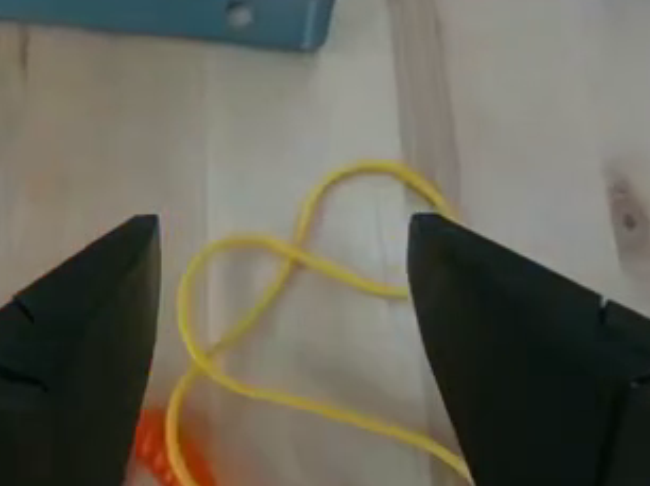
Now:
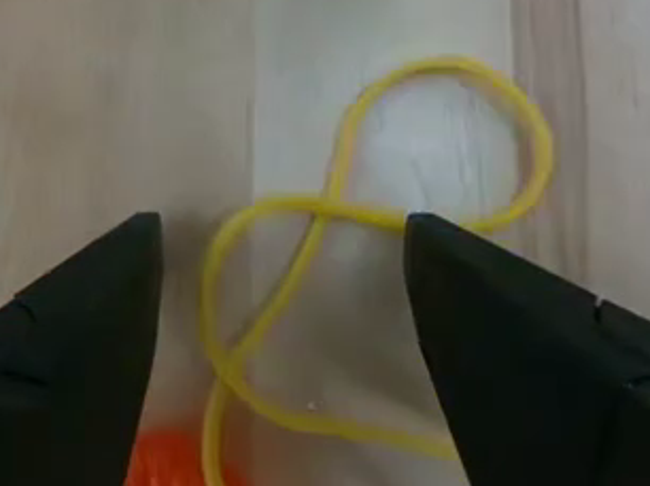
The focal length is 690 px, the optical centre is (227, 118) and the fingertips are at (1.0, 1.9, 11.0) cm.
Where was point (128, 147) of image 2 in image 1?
[119, 204]
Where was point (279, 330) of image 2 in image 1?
[247, 341]
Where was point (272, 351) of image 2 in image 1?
[237, 357]
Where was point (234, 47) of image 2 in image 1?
[194, 130]
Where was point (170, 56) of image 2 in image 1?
[148, 138]
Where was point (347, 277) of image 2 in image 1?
[295, 301]
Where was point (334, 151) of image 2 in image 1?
[272, 204]
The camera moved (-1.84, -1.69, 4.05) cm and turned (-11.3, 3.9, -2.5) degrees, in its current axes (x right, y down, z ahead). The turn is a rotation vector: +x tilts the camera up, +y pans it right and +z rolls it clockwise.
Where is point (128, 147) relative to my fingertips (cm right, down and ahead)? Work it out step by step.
Match in image 1: (119, 204)
Lens distortion: small
Without the rotation = (119, 204) rotated by (11.3, -3.9, 2.5) degrees = (70, 62)
Disparity in y = 62 − 147 = -85 px
Pixels from centre = 62 − 118 = -56 px
Depth = (focal length × move down − pixels from centre × move ahead) ÷ disparity = (690 × (-1.69) − (-56) × 4.05) ÷ (-85) = (-1166.1 − (-226.8)) ÷ (-85) = -939.3 ÷ (-85) = 11.1 cm
Right of the camera = (x − centre x) × depth ÷ focal length = (128 − 227) × 11.1 ÷ 690 = -1.6 cm
Down from the camera = (y − centre y) × depth ÷ focal length = (147 − 118) × 11.1 ÷ 690 = 0.5 cm
From the fingertips = (right, down, depth) − fingertips = (-1.6, 0.5, 11.1) − (1.0, 1.9, 11.0) = (-2.6, -1.4, 0.1) cm
If I closed now, would that point be between the fingertips? maybe
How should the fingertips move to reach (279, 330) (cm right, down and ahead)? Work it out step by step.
Match in image 1: (247, 341)
Lens distortion: small
Without the rotation = (247, 341) rotated by (11.3, -3.9, 2.5) degrees = (194, 198)
Disparity in y = 198 − 330 = -132 px
Pixels from centre = 198 − 118 = 80 px
Depth = (focal length × move down − pixels from centre × move ahead) ÷ disparity = (690 × (-1.69) − 80 × 4.05) ÷ (-132) = (-1166.1 − 324) ÷ (-132) = -1490.1 ÷ (-132) = 11.3 cm
Right of the camera = (x − centre x) × depth ÷ focal length = (279 − 227) × 11.3 ÷ 690 = 0.9 cm
Down from the camera = (y − centre y) × depth ÷ focal length = (330 − 118) × 11.3 ÷ 690 = 3.5 cm
From the fingertips = (right, down, depth) − fingertips = (0.9, 3.5, 11.3) − (1.0, 1.9, 11.0) = (-0.1, 1.6, 0.3) cm
If I closed now, would that point be between the fingertips? maybe
